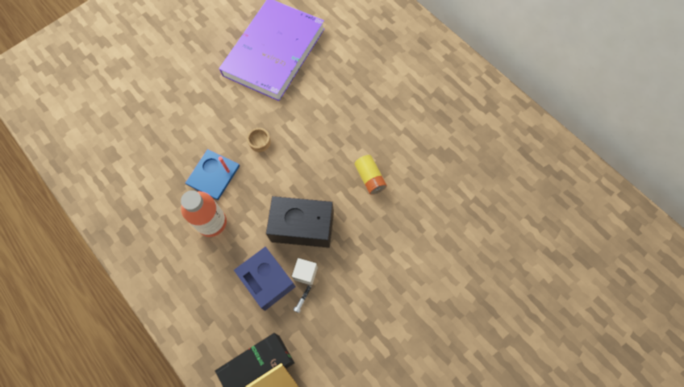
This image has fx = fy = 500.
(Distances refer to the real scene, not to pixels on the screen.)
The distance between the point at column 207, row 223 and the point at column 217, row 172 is 12.4cm.
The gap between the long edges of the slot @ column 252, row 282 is 1.2cm.
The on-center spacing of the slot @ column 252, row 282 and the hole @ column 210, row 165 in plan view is 23.2cm.
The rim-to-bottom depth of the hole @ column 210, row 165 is 0.6cm.
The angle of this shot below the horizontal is 69°.
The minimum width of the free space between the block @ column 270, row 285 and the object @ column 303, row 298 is 1.6cm.
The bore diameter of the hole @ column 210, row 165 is 2.9cm.
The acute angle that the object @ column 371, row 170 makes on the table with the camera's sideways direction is 66°.
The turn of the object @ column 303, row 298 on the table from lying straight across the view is 63°.
